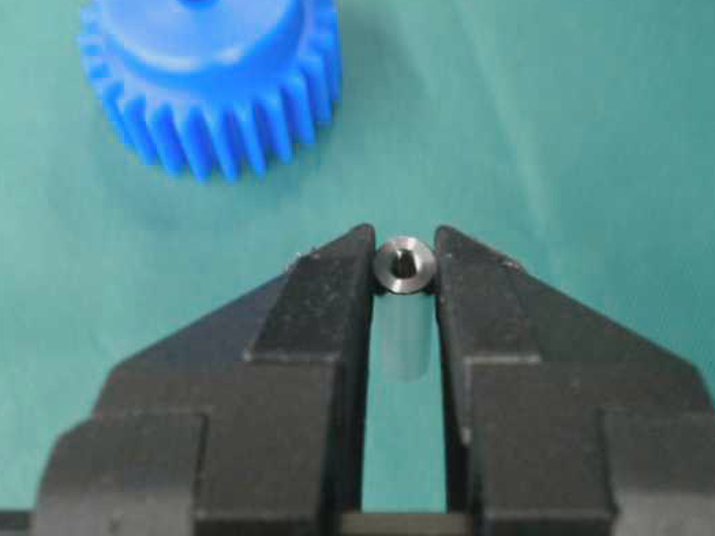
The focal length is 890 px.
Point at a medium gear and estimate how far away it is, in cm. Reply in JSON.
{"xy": [209, 38], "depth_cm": 25.0}
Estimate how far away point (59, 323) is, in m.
0.26
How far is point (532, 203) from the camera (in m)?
0.28
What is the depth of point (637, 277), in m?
0.26
